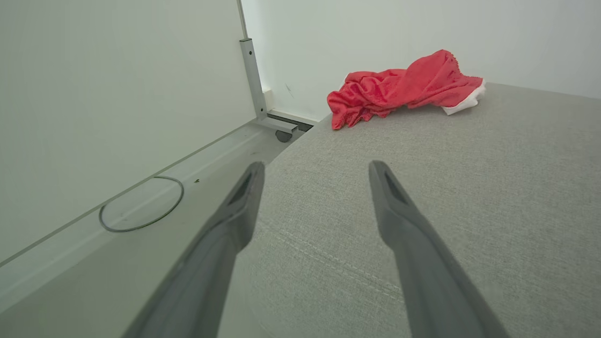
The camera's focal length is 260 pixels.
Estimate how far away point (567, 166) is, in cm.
26.7
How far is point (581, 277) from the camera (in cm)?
18.7
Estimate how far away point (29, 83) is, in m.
0.486
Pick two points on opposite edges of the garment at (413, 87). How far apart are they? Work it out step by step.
Real size ~ 24.0 cm
Endpoints: (328, 103), (475, 76)
Size in the image = sqrt((475 - 328)**2 + (103 - 76)**2) = 149 px
